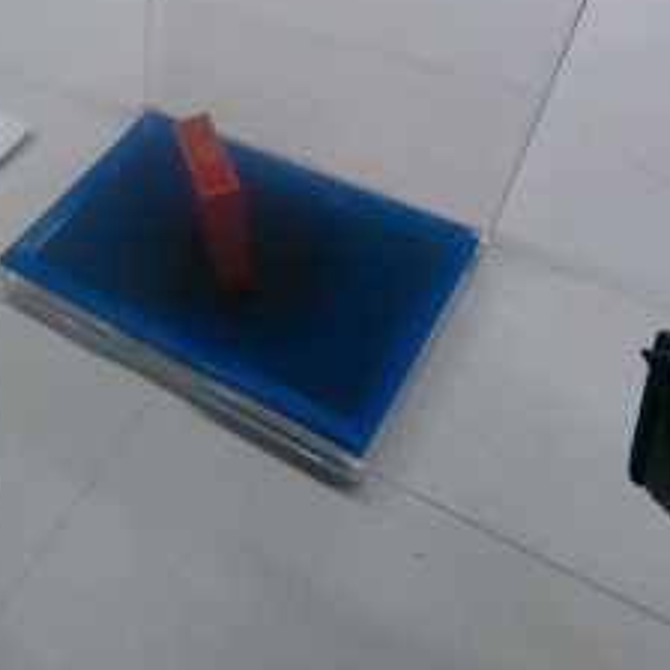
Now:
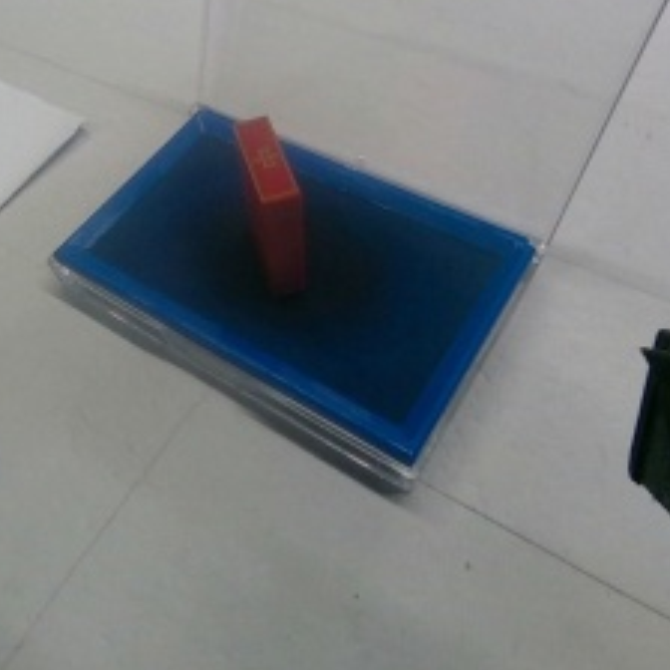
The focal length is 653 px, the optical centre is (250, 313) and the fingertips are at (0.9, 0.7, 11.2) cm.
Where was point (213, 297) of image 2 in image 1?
[162, 297]
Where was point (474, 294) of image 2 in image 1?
[419, 286]
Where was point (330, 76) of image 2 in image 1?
[274, 76]
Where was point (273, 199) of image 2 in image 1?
[213, 194]
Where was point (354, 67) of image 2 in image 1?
[297, 66]
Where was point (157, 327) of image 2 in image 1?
[106, 329]
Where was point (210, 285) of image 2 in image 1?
[158, 285]
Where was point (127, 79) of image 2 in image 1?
[74, 84]
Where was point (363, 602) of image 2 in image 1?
[317, 596]
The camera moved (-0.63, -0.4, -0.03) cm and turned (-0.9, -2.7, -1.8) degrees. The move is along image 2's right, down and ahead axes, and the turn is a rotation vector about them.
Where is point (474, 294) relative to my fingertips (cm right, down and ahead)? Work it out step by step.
Match in image 1: (419, 286)
Lens distortion: small
Corrected for the turn = (419, 286) rotated by (0.9, 2.7, 1.8) degrees = (453, 281)
Shift in x = 453 - 474 = -21 px
Pixels from centre = 453 - 250 = 203 px
Depth = (focal length * move right - pixels from centre * move ahead) / shift = (653 * (-0.63) - 203 * (-0.03)) / (-21) = (-411.39 - (-6.09)) / (-21) = -405.3 / (-21) = 19.3 cm
Right of the camera = (x - centre x) * depth / focal length = (474 - 250) * 19.3 / 653 = 6.6 cm
Down from the camera = (y - centre y) * depth / focal length = (294 - 313) * 19.3 / 653 = -0.6 cm
From the fingertips = (right, down, depth) - fingertips = (6.6, -0.6, 19.3) - (0.9, 0.7, 11.2) = (5.7, -1.3, 8.1) cm
Would the fingertips close on that exact spot? no
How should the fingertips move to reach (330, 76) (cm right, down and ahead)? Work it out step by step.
Match in image 1: (274, 76)
Lens distortion: small
Corrected for the turn = (274, 76) rotated by (0.9, 2.7, 1.8) degrees = (313, 65)
Shift in x = 313 - 330 = -17 px
Pixels from centre = 313 - 250 = 63 px
Depth = (focal length * move right - pixels from centre * move ahead) / shift = (653 * (-0.63) - 63 * (-0.03)) / (-17) = (-411.39 - (-1.89)) / (-17) = -409.5 / (-17) = 24.1 cm
Right of the camera = (x - centre x) * depth / focal length = (330 - 250) * 24.1 / 653 = 3.0 cm
Down from the camera = (y - centre y) * depth / focal length = (76 - 313) * 24.1 / 653 = -8.7 cm
From the fingertips = (right, down, depth) - fingertips = (3.0, -8.7, 24.1) - (0.9, 0.7, 11.2) = (2.1, -9.4, 12.9) cm
Would the fingertips close on that exact spot? no
